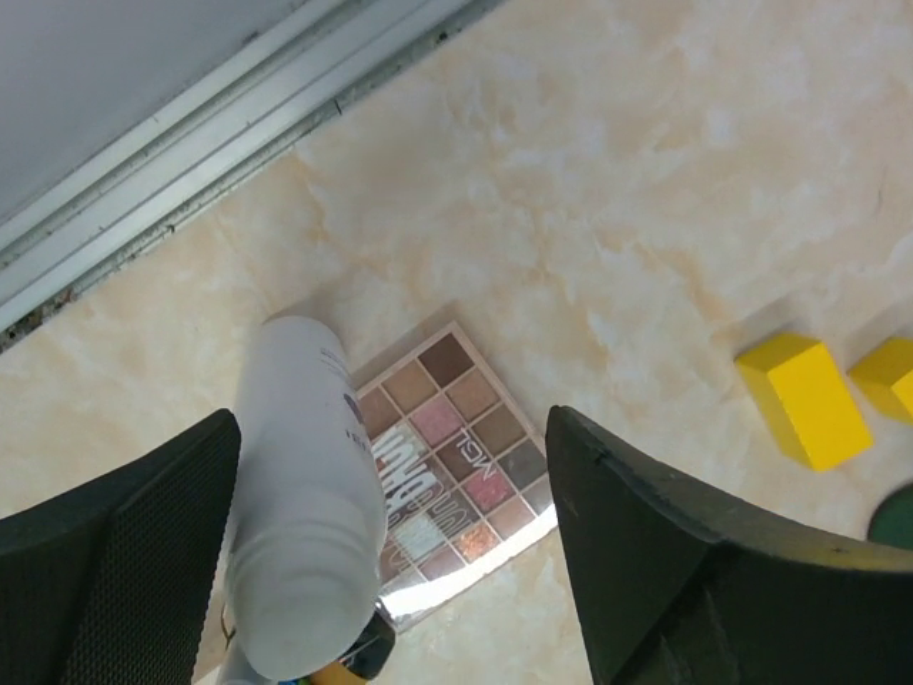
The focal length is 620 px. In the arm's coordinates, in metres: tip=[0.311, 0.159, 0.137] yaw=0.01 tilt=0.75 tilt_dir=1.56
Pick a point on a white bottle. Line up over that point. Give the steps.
White bottle: at (308, 514)
Spot straight below the gripper: (388, 354)
Gap right in the image ~ -0.017 m
Gap up in the image ~ -0.012 m
Image right, in the arm's axes = (cos(yaw), sin(yaw)) = (cos(0.01), sin(0.01)) = (1.000, 0.010)
Image up, in the arm's axes = (-sin(yaw), cos(yaw)) = (-0.010, 1.000)
Move = gap right * image right + gap up * image up = -0.017 * (1.000, 0.010) + (-0.012) * (-0.010, 1.000) = (-0.017, -0.012) m
Goal = tip + move = (0.311, 0.159) + (-0.017, -0.012) = (0.294, 0.147) m
Distance to move = sqrt((-0.017)**2 + (-0.012)**2) = 0.021 m
Lined up already (within 0.02 m)? 0.021 >= 0.02, so no
